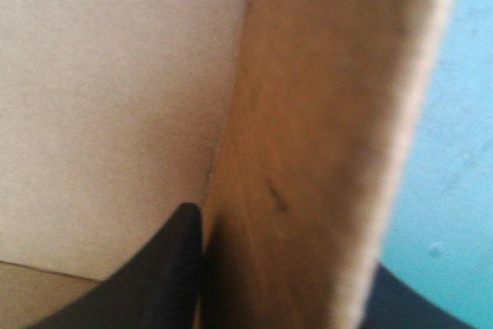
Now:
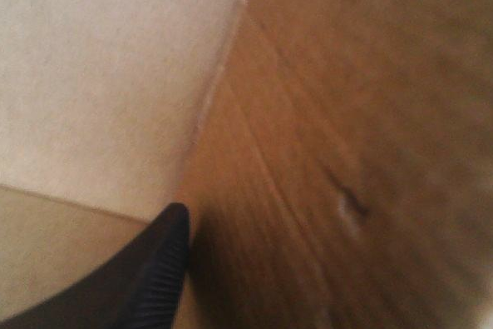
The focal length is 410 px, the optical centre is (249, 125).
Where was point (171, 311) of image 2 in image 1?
on the gripper
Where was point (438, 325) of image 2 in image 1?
on the gripper
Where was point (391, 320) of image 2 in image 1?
on the gripper
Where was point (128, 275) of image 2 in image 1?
on the gripper
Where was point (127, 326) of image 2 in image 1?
on the gripper
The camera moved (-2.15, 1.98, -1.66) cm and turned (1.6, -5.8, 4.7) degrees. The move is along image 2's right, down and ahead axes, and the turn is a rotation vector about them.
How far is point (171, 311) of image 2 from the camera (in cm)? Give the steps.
Match in image 1: it moves with the camera, so can't triangulate
Estimated depth ≈ 10.4 cm
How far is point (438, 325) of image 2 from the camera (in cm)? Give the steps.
Match in image 1: it moves with the camera, so can't triangulate
Estimated depth ≈ 5.4 cm
